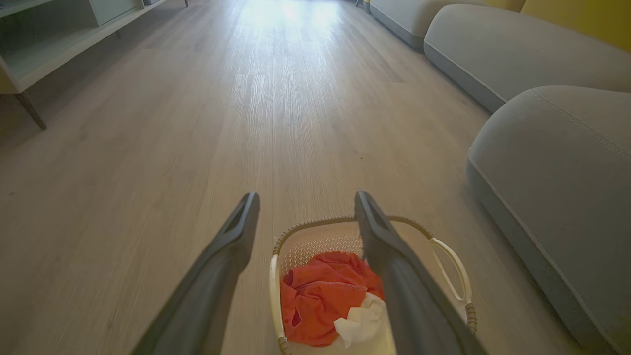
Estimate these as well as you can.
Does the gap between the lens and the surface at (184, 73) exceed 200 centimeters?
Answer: no
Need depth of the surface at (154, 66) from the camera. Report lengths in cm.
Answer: 121.4 centimeters
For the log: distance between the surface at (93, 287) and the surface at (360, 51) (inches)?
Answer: 68.8 inches
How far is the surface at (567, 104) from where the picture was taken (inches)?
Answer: 18.5 inches
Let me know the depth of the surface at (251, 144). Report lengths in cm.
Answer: 83.3 centimeters
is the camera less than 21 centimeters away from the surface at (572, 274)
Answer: no
